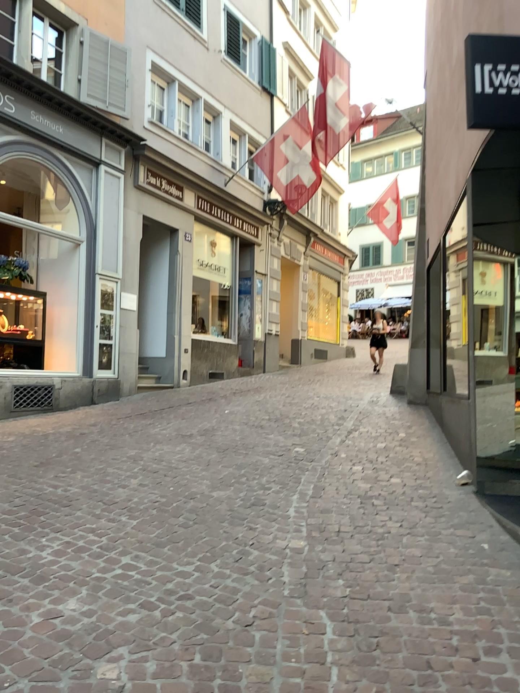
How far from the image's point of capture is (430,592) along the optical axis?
9.04ft

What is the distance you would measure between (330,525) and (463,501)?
1.10 m

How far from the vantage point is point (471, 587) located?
2812 millimetres

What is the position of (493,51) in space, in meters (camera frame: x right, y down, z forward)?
(1.13, -1.38, 2.78)

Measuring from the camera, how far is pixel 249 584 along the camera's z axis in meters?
2.82

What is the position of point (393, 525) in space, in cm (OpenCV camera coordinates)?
(84, 117, 363)

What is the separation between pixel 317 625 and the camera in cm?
248

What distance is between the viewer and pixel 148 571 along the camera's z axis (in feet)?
9.36

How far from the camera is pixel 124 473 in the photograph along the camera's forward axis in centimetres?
461

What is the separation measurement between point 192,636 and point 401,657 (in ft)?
2.72

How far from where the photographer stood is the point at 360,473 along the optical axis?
4844 millimetres

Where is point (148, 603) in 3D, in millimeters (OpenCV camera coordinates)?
(-484, 1165, 2537)

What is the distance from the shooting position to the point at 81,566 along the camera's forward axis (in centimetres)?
286

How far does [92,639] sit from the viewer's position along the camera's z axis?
7.36 feet
